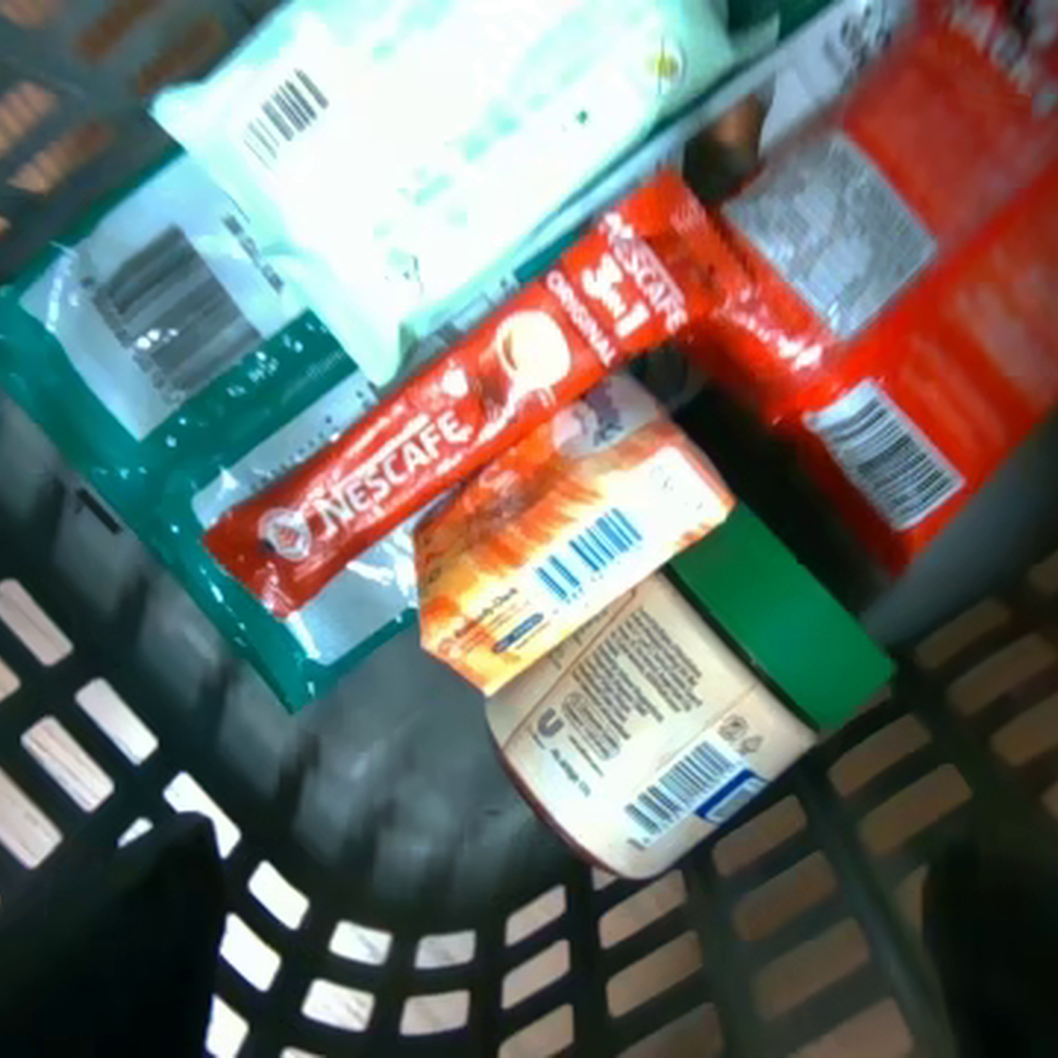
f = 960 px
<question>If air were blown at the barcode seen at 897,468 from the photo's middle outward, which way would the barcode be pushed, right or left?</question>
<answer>Right</answer>
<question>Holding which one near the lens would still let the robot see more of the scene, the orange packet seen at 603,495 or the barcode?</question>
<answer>The barcode</answer>
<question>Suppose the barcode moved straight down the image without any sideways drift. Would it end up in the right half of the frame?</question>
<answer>Yes</answer>
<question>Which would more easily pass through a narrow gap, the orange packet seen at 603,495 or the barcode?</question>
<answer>The barcode</answer>
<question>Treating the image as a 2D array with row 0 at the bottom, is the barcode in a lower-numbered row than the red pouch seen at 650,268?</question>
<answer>Yes</answer>
